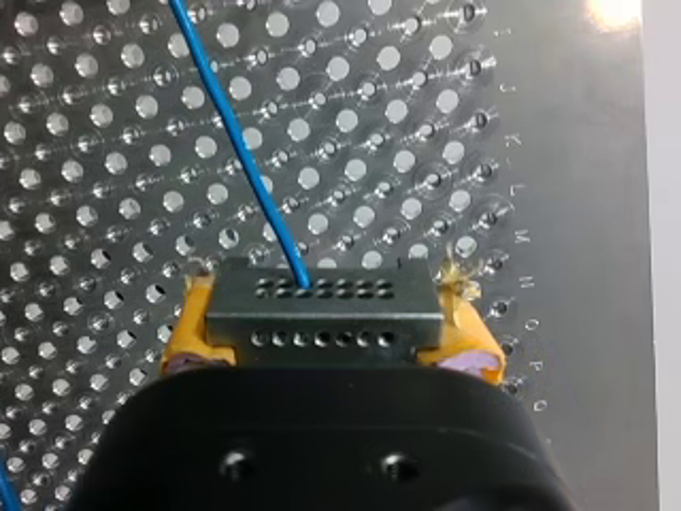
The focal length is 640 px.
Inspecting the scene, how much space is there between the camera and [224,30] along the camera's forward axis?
251mm

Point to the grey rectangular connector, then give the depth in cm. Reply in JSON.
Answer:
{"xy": [320, 309], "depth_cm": 12.1}

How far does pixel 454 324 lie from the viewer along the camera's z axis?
125 millimetres

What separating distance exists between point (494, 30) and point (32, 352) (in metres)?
0.25

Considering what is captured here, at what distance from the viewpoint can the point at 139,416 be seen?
0.08m

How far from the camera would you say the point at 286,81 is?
25.5 centimetres

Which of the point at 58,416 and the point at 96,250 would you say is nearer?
the point at 96,250

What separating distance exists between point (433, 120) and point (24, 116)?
6.71 inches

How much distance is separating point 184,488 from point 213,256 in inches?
8.48

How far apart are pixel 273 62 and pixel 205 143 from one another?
44 mm

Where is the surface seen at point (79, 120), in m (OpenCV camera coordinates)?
(-0.109, -0.057, 0.265)

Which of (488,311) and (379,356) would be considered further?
(488,311)

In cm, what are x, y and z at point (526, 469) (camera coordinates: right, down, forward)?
(2.2, 2.5, 7.6)

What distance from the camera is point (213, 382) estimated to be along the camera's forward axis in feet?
0.28

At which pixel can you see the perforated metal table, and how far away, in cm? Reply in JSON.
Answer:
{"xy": [32, 213], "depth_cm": 28.0}

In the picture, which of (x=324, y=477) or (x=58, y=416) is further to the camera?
(x=58, y=416)

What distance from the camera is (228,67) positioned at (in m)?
0.26

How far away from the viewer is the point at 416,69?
0.25 meters

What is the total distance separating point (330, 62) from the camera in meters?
0.25
